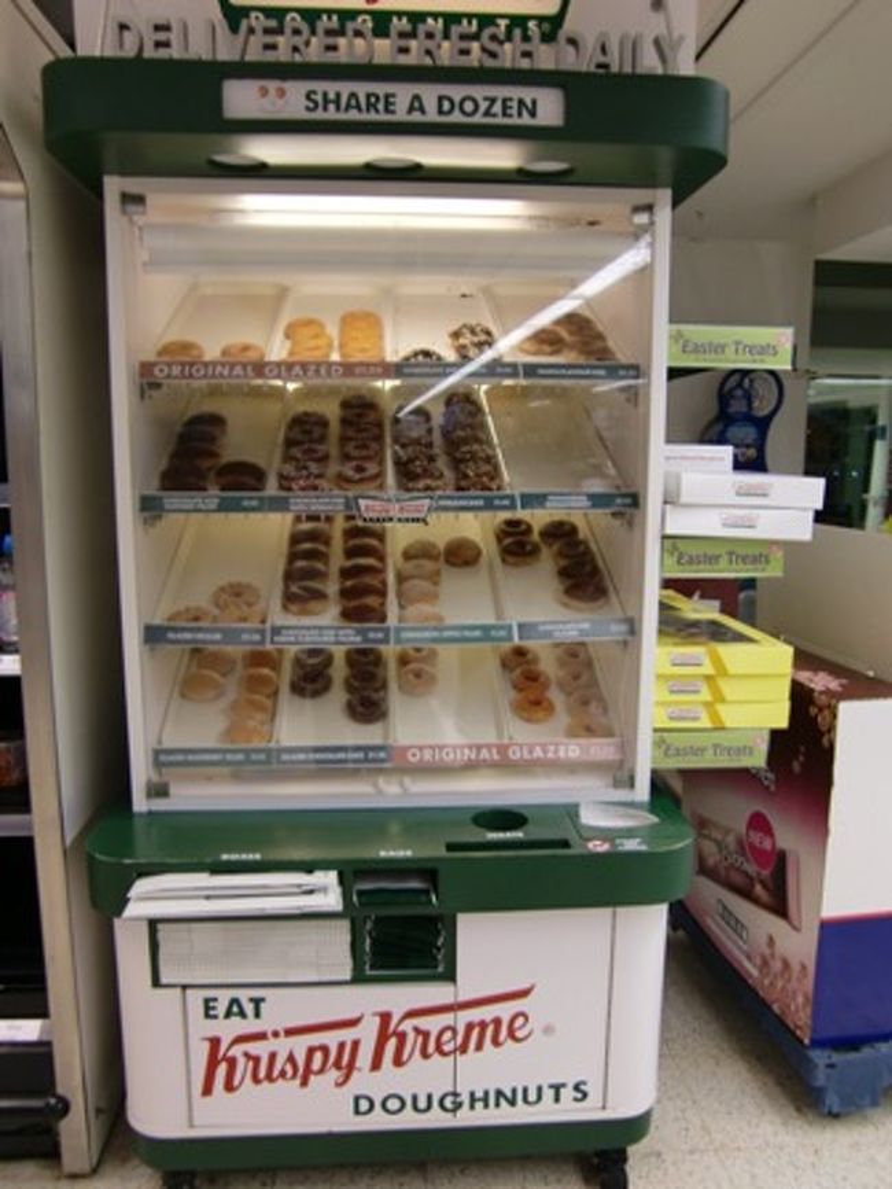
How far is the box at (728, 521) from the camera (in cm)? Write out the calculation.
Endpoints: (663, 521), (813, 527)
True span ~ 30.9 cm
Span in pixels = sqrt((813 - 663)**2 + (527 - 521)**2) = 150 px
Focal length ~ 960 px
Depth = focal length * true span / span in pixels = 960 * 30.9 / 150 = 197.8 cm
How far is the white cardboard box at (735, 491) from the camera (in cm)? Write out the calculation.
Endpoints: (665, 488), (824, 493)
True span ~ 32.8 cm
Span in pixels = sqrt((824 - 665)**2 + (493 - 488)**2) = 159 px
Depth = focal length * true span / span in pixels = 960 * 32.8 / 159 = 198.0 cm
